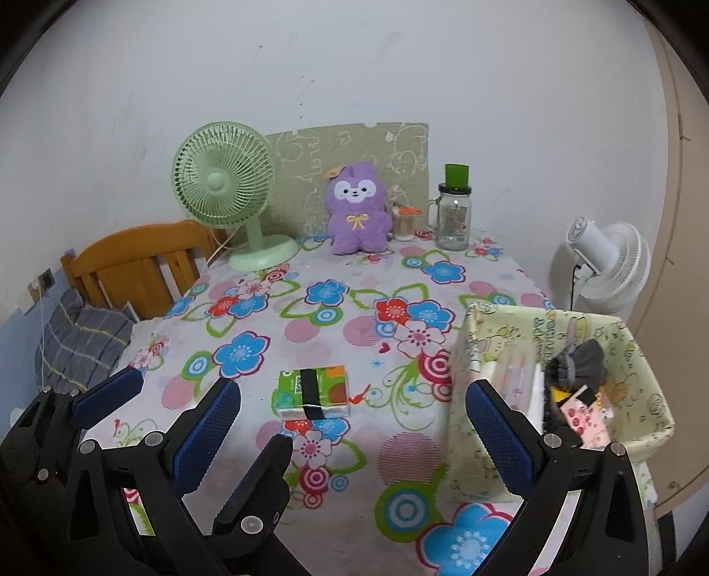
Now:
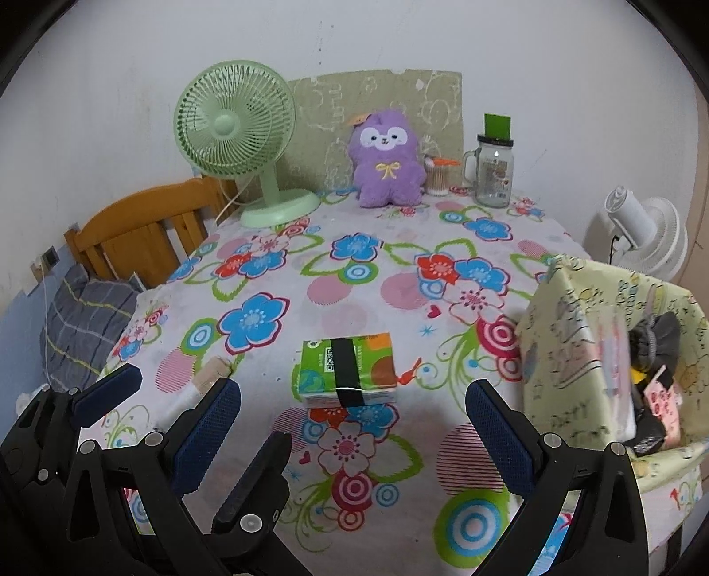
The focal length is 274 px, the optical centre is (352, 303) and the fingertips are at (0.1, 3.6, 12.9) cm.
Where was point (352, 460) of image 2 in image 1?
[314, 457]
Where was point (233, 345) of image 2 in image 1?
[225, 373]
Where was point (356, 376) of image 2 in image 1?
[317, 396]
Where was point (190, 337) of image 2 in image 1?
[189, 366]
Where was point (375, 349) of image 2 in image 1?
[332, 377]
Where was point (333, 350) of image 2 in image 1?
[301, 378]
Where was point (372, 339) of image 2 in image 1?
[331, 370]
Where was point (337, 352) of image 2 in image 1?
[304, 379]
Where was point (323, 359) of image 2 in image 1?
[294, 384]
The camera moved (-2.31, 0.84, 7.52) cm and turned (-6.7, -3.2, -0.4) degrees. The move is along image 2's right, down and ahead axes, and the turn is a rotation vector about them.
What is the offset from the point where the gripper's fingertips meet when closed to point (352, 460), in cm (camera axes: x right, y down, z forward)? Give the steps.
Same point in image 1: (314, 457)
Lens distortion: too large to triangulate
Estimated depth ~ 16.8 cm
Right of the camera ~ 0.0 cm
Down from the camera ~ 10.9 cm
From the fingertips = (right, down, depth) - fingertips = (0.0, 10.9, 16.8) - (0.1, 3.6, 12.9) = (-0.1, 7.3, 3.9) cm
Is that point where the fingertips would close? no
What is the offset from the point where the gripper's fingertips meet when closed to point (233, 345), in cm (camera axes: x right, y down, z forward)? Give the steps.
Same point in image 1: (225, 373)
Lens distortion: too large to triangulate
Estimated depth ~ 26.3 cm
Right of the camera ~ -12.3 cm
Down from the camera ~ 4.4 cm
From the fingertips = (right, down, depth) - fingertips = (-12.3, 4.4, 26.3) - (0.1, 3.6, 12.9) = (-12.4, 0.8, 13.4) cm
Is that point where the fingertips would close? no
